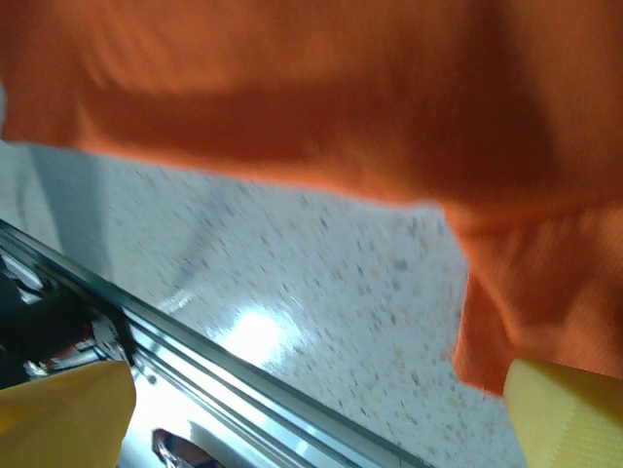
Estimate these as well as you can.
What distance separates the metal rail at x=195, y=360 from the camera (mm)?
Looks like 285 mm.
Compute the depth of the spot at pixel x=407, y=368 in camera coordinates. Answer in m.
Maybe 0.152 m.
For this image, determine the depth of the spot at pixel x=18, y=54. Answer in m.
The spot at pixel x=18, y=54 sits about 0.255 m away.
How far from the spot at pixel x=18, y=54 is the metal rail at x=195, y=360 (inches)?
9.6 in
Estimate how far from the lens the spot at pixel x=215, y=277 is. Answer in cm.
Roughly 21.6 cm from the viewpoint.
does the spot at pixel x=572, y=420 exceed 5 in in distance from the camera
no
